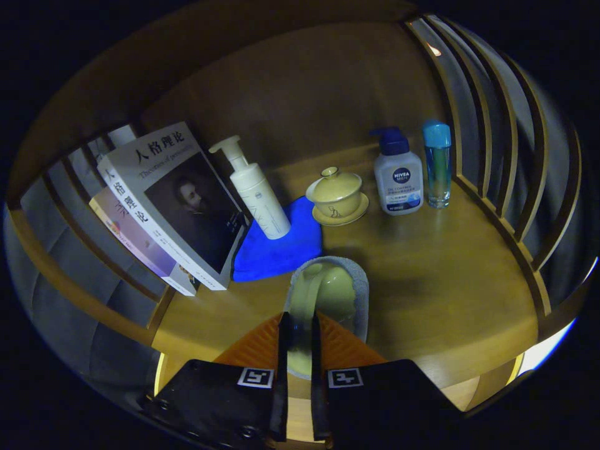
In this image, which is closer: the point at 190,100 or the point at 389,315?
The point at 389,315.

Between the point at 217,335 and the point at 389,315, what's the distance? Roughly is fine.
20 cm.

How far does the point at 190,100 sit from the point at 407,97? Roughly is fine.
35 cm.

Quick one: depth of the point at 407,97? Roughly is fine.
21 cm.

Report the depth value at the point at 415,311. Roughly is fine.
16 cm.

